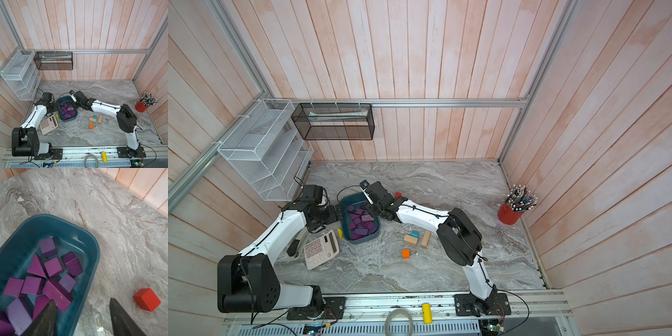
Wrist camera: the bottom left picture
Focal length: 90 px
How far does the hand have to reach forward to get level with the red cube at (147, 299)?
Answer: Still 6.4 centimetres.
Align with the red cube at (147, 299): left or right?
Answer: Confirmed: right.
